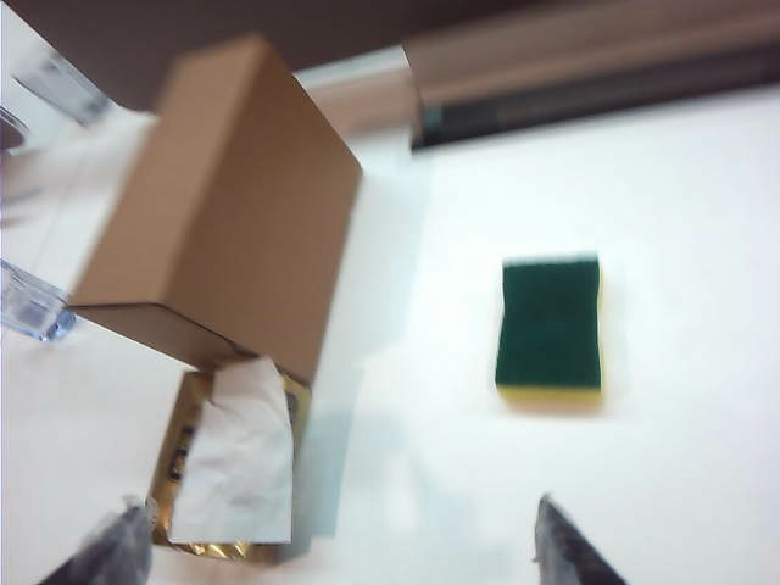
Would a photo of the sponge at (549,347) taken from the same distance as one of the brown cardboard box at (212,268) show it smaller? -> yes
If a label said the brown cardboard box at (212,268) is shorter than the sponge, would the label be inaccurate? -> yes
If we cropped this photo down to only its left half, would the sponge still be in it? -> no
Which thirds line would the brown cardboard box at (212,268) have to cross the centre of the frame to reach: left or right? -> right
